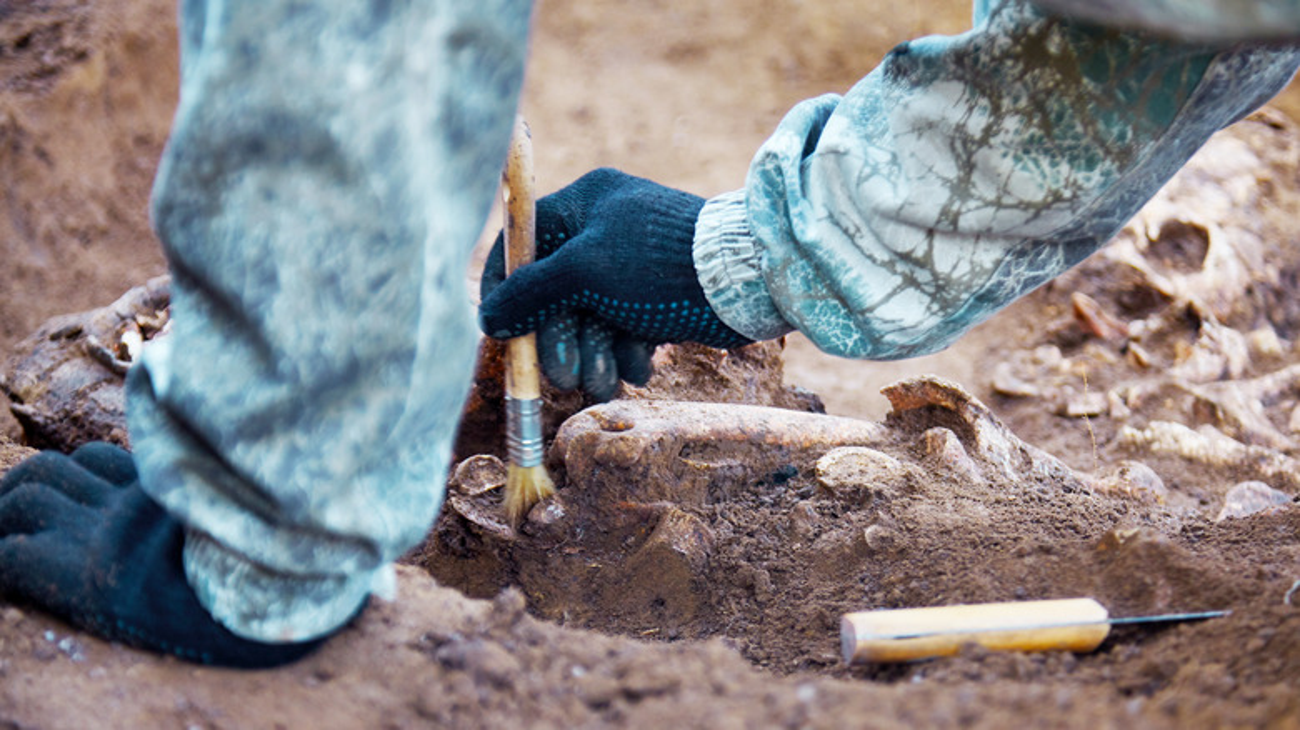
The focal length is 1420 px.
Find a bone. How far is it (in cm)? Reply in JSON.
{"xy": [694, 447], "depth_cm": 77.4}
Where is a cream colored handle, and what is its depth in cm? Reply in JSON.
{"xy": [974, 629], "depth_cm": 56.9}
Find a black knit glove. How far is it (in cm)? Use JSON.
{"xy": [605, 282], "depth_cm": 68.9}
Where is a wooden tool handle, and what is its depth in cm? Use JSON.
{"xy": [519, 254], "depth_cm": 72.9}
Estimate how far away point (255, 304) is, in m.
0.502
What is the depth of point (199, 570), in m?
0.553
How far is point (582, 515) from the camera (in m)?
0.747
